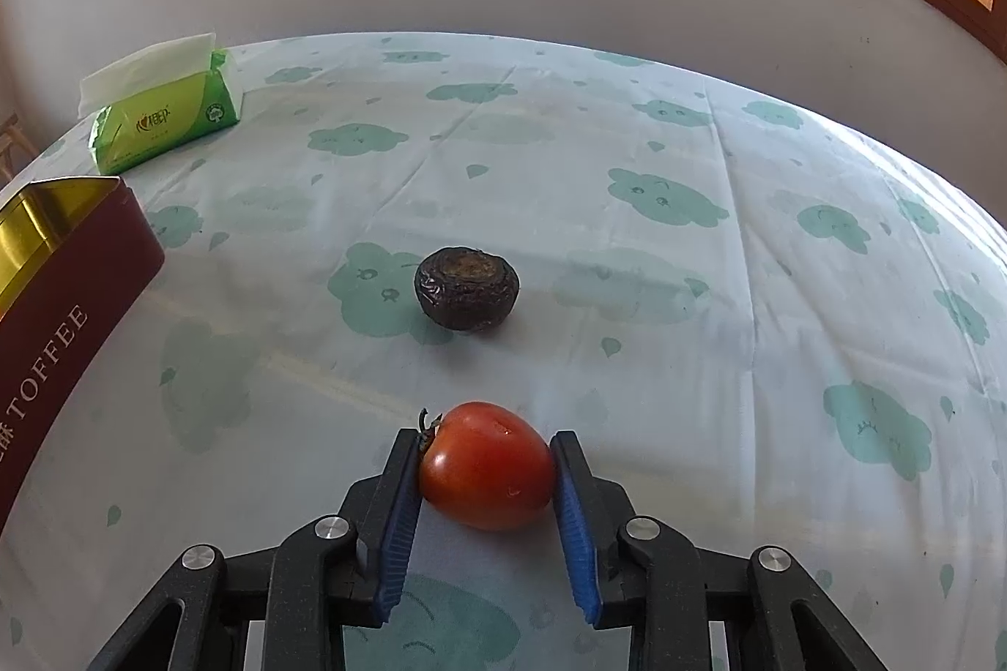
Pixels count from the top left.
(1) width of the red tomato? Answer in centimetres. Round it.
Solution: roughly 3 cm
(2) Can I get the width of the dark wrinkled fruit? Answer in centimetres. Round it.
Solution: roughly 4 cm
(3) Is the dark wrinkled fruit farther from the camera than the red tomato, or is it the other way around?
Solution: the dark wrinkled fruit
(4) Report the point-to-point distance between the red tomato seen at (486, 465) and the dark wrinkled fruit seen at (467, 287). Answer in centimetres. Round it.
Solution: roughly 7 cm
